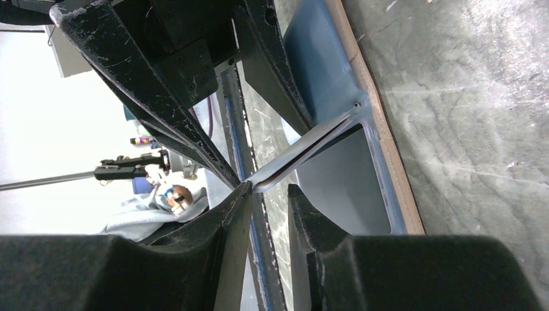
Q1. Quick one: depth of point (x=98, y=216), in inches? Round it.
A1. Approximately 97 in.

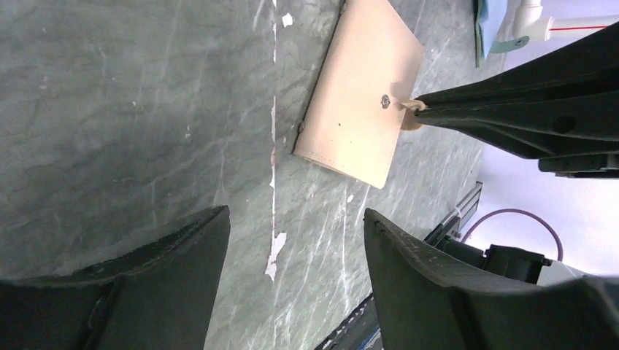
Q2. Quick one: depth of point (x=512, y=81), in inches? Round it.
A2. Approximately 6 in.

